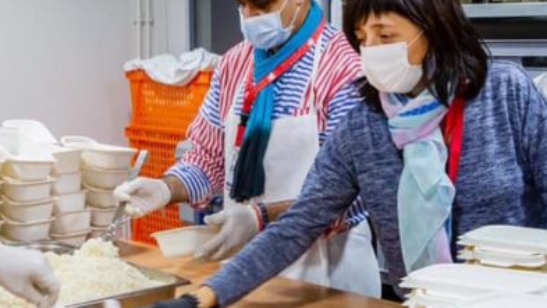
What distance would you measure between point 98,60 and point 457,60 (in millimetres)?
3482

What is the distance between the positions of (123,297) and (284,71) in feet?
3.05

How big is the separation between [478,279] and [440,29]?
79 cm

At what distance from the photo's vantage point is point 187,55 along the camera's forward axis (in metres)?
4.46

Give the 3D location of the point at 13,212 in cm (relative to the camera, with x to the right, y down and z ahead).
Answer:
(-80, 18, 284)

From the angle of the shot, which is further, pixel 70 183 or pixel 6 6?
pixel 6 6

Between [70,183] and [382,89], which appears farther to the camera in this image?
[70,183]

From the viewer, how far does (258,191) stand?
108 inches

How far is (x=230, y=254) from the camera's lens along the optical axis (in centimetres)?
257

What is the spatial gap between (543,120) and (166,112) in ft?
8.77

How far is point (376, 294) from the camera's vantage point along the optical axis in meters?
2.55

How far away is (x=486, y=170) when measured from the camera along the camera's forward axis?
2073 millimetres

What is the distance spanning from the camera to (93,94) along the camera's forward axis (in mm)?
5248

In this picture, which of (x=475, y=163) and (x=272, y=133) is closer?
(x=475, y=163)

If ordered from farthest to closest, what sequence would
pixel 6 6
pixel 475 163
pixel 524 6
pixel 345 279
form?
pixel 6 6, pixel 524 6, pixel 345 279, pixel 475 163

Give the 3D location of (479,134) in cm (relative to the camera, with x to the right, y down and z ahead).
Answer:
(45, -4, 208)

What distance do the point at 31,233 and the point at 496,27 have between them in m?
2.20

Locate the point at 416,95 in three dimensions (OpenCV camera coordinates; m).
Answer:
(0.32, -0.13, 2.13)

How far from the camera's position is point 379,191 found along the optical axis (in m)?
2.16

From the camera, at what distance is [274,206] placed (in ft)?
8.54

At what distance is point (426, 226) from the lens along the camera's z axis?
6.74 feet

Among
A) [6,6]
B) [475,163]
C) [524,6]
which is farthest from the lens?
[6,6]

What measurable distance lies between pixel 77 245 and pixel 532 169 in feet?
4.39
